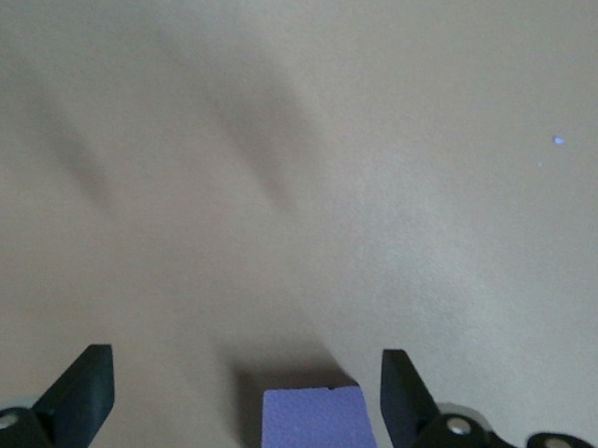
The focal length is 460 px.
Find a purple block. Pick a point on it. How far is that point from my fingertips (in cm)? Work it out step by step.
Where the fingertips would meet: pixel (248, 372), depth ~ 16.4 cm
Purple block: pixel (316, 429), depth ~ 23.9 cm
Forward = object depth - fingertip depth = 23.9 - 16.4 = 7.5 cm
Right of the fingertips ~ 3.1 cm
Down from the fingertips ~ 5.9 cm
Straight-line distance = sqrt(forward**2 + right**2 + down**2) = sqrt(7.5**2 + 3.1**2 + 5.9**2) = 10.0 cm
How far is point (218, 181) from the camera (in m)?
0.241
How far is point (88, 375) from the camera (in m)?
0.131
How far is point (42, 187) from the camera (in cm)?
24.2
